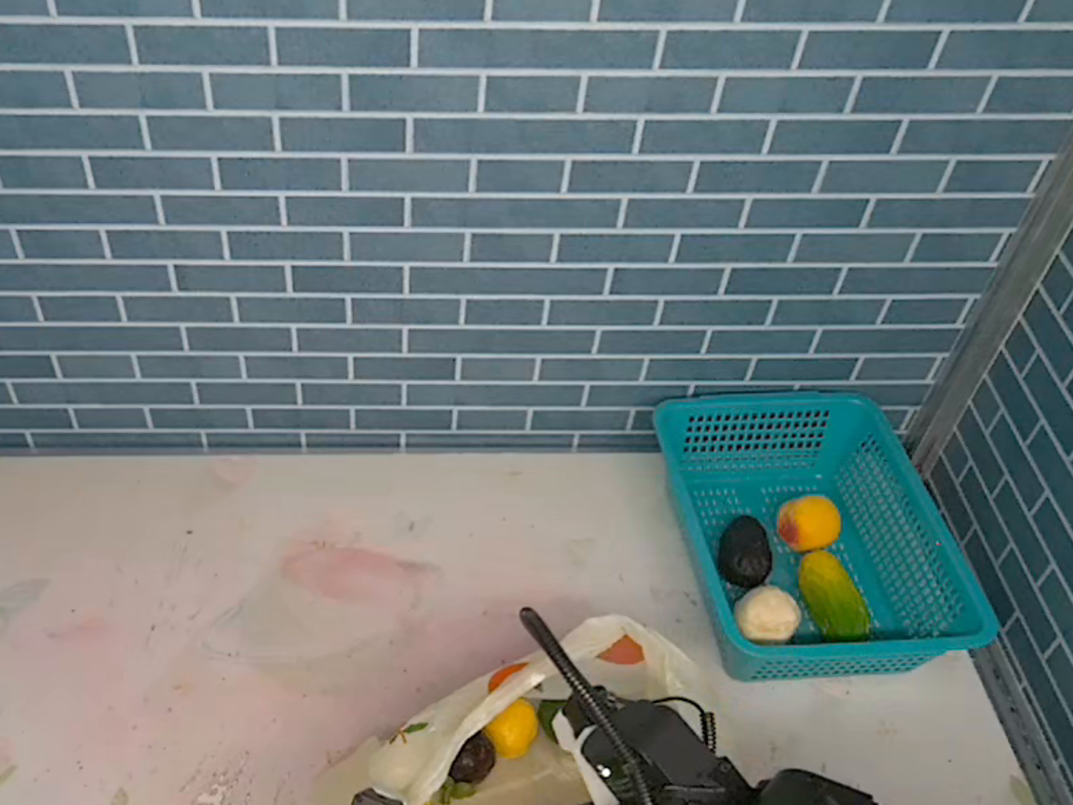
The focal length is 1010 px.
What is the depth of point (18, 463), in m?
1.252
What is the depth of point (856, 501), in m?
1.164
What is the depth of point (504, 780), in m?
0.962
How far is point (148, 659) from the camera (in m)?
1.057
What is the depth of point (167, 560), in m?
1.135
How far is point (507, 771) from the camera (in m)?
0.953
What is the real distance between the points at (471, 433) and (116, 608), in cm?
47.9
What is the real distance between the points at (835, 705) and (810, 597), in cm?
11.8
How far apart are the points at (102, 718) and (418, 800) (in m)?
0.416
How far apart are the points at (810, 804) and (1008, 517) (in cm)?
70.7
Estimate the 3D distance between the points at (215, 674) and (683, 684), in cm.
47.6
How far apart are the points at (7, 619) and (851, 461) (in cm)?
96.1
